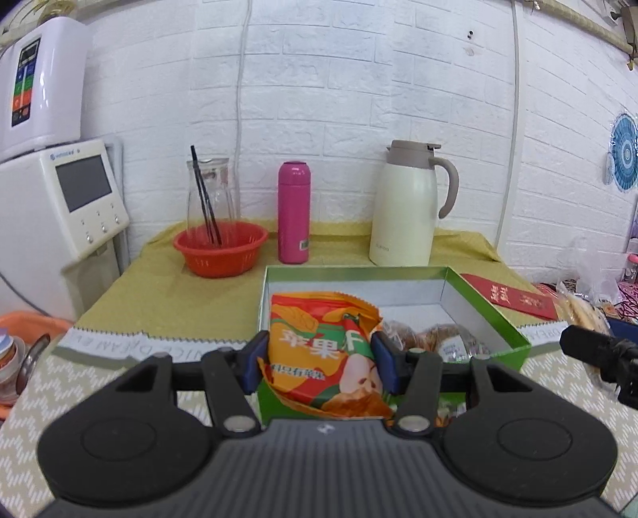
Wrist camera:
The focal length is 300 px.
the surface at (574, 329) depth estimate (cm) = 12.4
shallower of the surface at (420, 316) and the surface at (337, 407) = surface at (337, 407)
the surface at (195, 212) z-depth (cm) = 47.7
